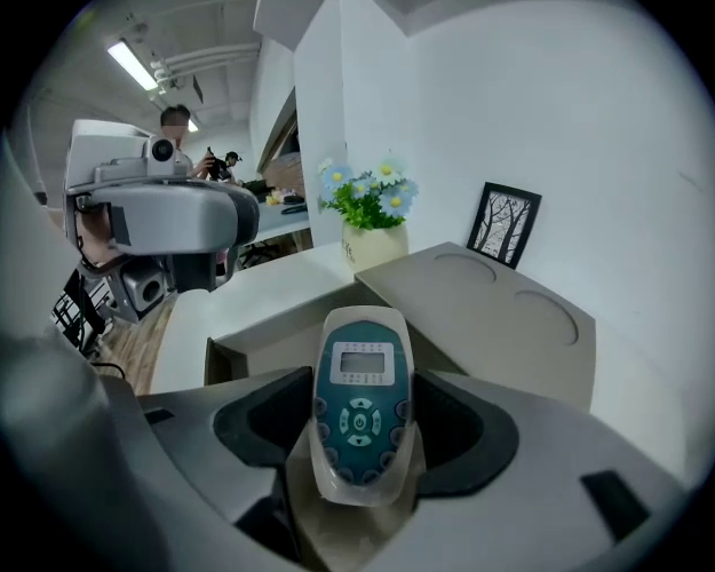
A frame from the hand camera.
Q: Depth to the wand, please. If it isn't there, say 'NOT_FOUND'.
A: NOT_FOUND
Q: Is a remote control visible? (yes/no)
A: Yes.
